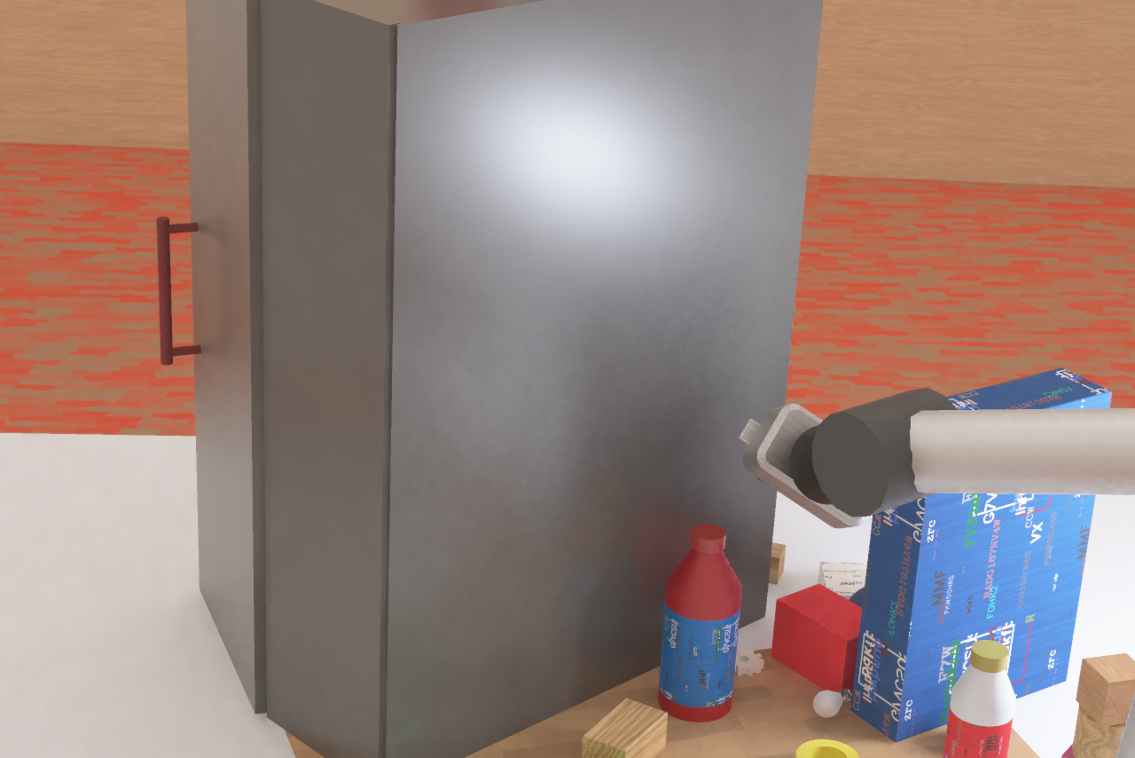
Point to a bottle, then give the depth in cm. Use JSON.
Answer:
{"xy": [700, 631], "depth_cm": 185.2}

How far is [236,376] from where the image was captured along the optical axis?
179.3cm

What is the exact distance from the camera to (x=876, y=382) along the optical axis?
4228 mm

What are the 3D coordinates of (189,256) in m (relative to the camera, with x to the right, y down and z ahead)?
(-0.818, -0.264, 4.689)

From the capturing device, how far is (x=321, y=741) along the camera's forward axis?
5.930 ft

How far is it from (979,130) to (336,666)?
392.1 cm

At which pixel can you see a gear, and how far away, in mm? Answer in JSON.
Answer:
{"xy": [747, 662], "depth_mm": 1970}

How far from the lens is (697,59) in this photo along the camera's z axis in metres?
1.744

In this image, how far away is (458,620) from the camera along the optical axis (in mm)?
1760

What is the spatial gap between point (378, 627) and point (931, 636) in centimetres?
48.1

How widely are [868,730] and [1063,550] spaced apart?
23.4 centimetres

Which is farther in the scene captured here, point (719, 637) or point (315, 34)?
point (719, 637)

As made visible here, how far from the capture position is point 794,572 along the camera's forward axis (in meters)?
2.150

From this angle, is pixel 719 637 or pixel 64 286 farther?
pixel 64 286

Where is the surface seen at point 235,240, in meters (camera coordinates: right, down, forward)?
(-0.267, -0.111, 1.742)

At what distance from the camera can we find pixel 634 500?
186.9cm

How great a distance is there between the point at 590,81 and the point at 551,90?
1.62 inches

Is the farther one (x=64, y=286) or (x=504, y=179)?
(x=64, y=286)

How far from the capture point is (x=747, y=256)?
1.871m
